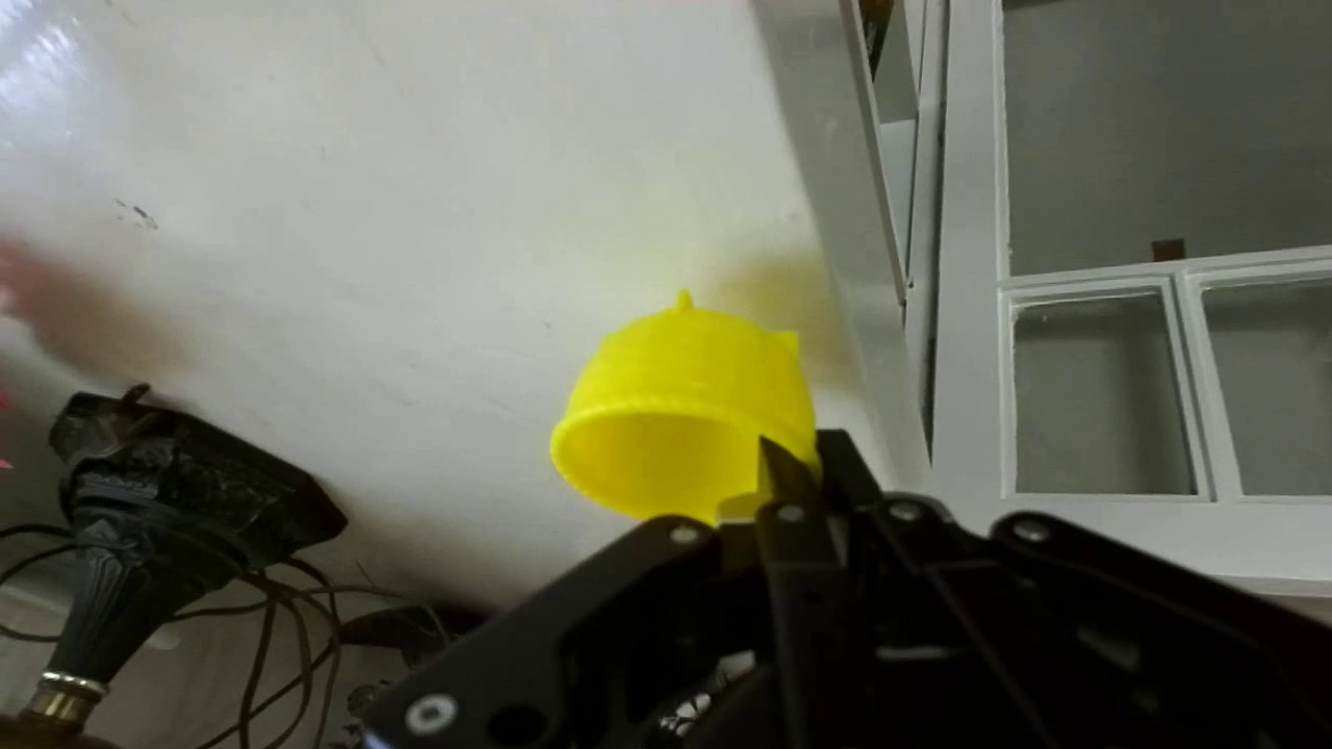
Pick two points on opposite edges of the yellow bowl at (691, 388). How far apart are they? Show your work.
Physical size ≈ 5.0 cm
Edge pixels: (582, 375), (819, 466)
Size in pixels = √((819 − 582)² + (466 − 375)²) = 254 px
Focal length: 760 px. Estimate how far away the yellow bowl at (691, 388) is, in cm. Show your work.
Depth = focal length × physical size / size in pixels = 760 × 5.0 / 254 = 15.0 cm
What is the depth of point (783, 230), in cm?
16.0
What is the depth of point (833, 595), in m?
0.10
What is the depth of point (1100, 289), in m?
0.63
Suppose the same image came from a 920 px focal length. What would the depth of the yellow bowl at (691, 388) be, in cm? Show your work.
Depth = focal length × physical size / size in pixels = 920 × 5.0 / 254 = 18.1 cm
